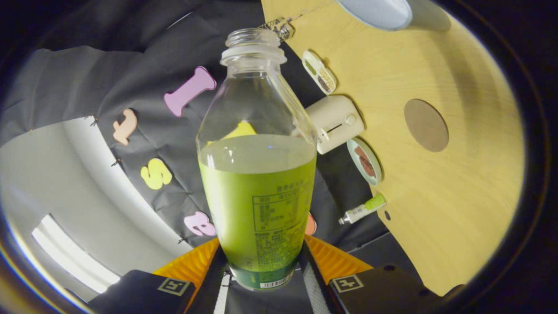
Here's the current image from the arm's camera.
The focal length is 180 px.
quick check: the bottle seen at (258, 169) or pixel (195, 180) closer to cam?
bottle seen at (258, 169)

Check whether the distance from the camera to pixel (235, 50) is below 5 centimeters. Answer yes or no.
No.

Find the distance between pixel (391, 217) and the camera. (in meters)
0.722

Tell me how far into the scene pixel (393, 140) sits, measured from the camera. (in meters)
0.430

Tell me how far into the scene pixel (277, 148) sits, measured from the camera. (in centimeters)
7.7

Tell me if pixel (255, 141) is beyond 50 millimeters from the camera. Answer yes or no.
Yes.

